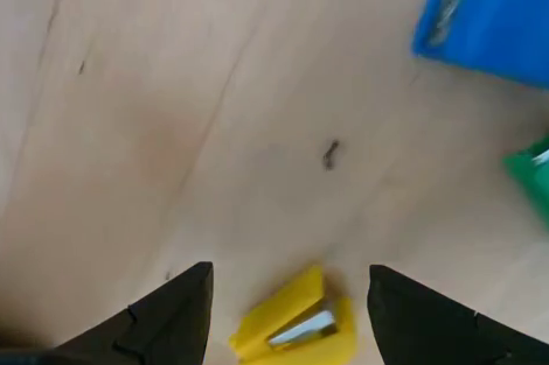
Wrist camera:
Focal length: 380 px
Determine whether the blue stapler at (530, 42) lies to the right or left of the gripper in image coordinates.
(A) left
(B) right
(B) right
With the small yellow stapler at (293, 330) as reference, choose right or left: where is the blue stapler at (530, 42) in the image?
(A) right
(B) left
(A) right
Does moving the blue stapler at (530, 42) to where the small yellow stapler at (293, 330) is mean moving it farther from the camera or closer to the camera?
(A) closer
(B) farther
(B) farther
